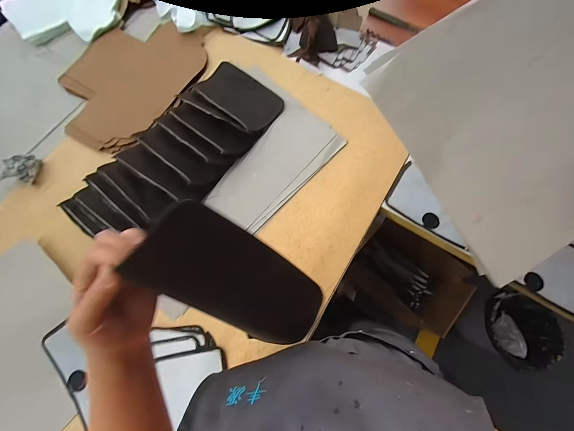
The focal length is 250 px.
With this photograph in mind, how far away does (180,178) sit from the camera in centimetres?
54.7

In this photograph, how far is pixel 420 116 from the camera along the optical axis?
14.26 inches

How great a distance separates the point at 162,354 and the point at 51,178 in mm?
532

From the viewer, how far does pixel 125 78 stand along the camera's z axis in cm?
66.0

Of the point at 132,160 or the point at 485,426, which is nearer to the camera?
the point at 485,426

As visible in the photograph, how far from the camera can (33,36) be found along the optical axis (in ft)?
2.184

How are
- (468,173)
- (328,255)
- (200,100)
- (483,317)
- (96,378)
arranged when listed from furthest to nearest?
(483,317) > (200,100) > (328,255) > (468,173) > (96,378)

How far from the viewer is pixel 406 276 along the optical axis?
110.5 centimetres

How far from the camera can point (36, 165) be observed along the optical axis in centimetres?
59.1

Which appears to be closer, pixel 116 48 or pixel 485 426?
pixel 485 426

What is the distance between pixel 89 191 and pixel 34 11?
60.8 cm

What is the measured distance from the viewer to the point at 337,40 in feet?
2.274

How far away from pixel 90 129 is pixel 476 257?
2.757ft

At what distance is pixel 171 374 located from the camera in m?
0.446

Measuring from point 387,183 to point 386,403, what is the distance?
47.9 cm

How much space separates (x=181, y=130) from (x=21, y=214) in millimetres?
413

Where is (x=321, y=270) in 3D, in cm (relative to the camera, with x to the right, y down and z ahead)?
(7.5, 12.0, 53.9)

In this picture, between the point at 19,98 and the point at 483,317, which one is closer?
the point at 19,98

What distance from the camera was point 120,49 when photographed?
680 mm

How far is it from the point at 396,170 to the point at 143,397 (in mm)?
603

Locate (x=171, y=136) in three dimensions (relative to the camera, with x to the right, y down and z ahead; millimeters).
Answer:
(-275, -188, 591)

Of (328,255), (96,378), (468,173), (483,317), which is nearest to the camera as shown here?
(96,378)

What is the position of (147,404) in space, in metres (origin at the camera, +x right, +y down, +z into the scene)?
(-0.153, 0.207, 0.273)
